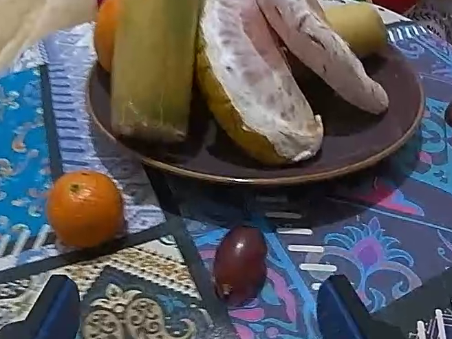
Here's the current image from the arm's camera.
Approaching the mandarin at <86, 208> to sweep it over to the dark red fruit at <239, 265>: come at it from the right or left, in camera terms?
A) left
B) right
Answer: A
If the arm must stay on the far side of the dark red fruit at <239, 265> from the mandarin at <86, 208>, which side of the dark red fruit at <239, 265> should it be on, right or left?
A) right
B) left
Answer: A
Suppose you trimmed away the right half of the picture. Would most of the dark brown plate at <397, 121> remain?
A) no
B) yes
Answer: A
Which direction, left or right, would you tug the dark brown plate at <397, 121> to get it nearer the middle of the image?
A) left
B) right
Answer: A
